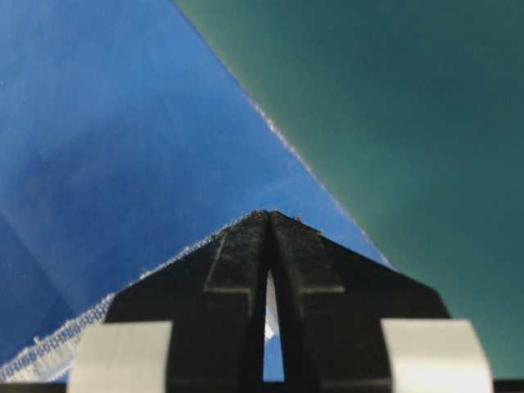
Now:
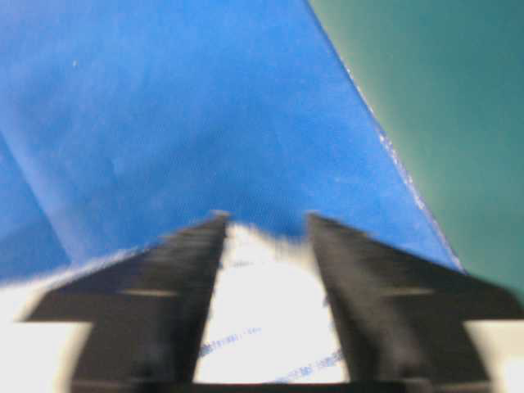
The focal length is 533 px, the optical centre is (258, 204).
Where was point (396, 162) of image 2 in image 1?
[265, 117]
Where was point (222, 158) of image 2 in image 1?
[123, 135]
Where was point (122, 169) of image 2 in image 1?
[44, 155]
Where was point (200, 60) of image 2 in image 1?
[96, 64]
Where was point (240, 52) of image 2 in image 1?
[128, 53]
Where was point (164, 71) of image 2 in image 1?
[69, 76]
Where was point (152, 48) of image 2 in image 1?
[57, 61]
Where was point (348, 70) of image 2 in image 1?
[216, 53]
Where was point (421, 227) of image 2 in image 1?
[292, 163]
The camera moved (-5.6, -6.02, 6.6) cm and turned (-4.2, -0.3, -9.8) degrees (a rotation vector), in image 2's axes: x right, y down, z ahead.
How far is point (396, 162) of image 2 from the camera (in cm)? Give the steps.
In image 1: (265, 117)
Lens distortion: small
Corrected for the turn = (265, 117) rotated by (4.2, 0.3, 9.8) degrees = (286, 79)
Disparity in x = 286 - 396 = -110 px
Pixels from centre = 286 - 258 = 28 px
Depth = (focal length * move right - pixels from centre * move ahead) / disparity = (533 * (-5.6) - 28 * 6.6) / (-110) = (-2984.8 - 184.8) / (-110) = -3169.6 / (-110) = 28.8 cm
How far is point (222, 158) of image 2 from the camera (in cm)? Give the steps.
In image 1: (123, 135)
Lens distortion: small
Corrected for the turn = (123, 135) rotated by (4.2, 0.3, 9.8) degrees = (141, 73)
Disparity in y = 73 - 158 = -85 px
Pixels from centre = 73 - 204 = -131 px
Depth = (focal length * move down - pixels from centre * move ahead) / disparity = (533 * (-6.02) - (-131) * 6.6) / (-85) = (-3208.66 - (-864.6)) / (-85) = -2344.06 / (-85) = 27.6 cm
